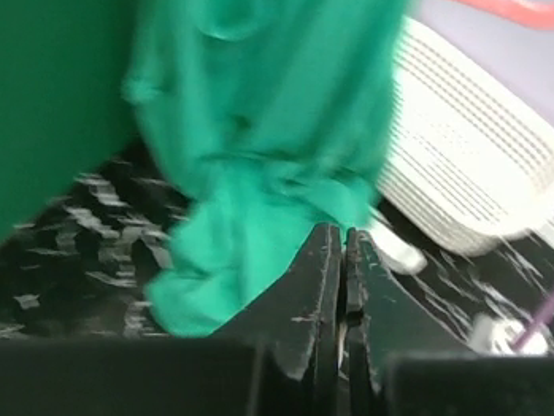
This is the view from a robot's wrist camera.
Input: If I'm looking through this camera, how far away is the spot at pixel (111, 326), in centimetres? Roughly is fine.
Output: 64 centimetres
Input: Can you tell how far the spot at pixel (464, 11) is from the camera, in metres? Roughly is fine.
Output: 0.80 metres
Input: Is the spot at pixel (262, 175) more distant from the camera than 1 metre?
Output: no
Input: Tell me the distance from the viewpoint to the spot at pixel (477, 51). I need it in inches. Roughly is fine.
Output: 32 inches
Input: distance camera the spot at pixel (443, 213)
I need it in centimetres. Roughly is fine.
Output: 68 centimetres
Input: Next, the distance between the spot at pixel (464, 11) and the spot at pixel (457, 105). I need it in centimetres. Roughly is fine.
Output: 13 centimetres
